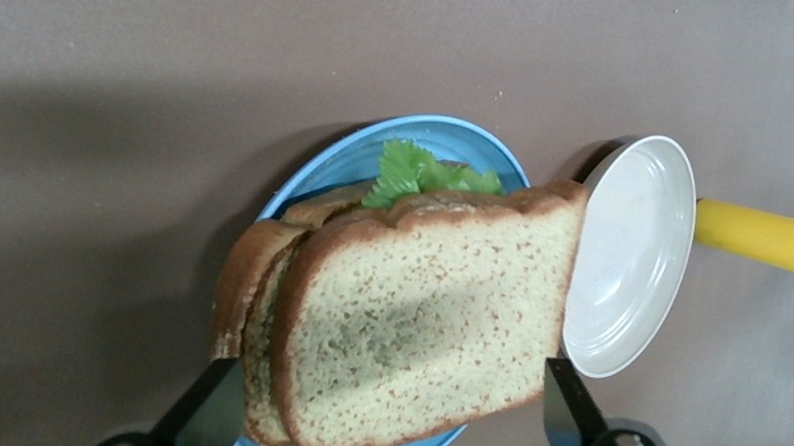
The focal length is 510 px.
### Which way is the ruffled lettuce leaf from the fingertips, left or right, and how far? Tell me briefly.
For the ruffled lettuce leaf: 3 millimeters right.

### I'm teleoperating. How do I nudge the gripper in its own frame to get to the blue plate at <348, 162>? Reply in plain English.
27 millimeters left, 61 millimeters up and 80 millimeters forward to reach the blue plate.

### Is the bread slice at <418, 318> left or right of the gripper, and by how much? Tell me briefly.
Roughly 7 millimeters right.

### In this camera frame, is the ruffled lettuce leaf above or below where the gripper is pointing, i.e. should it move up or down? Tell me briefly.
The gripper should go up.

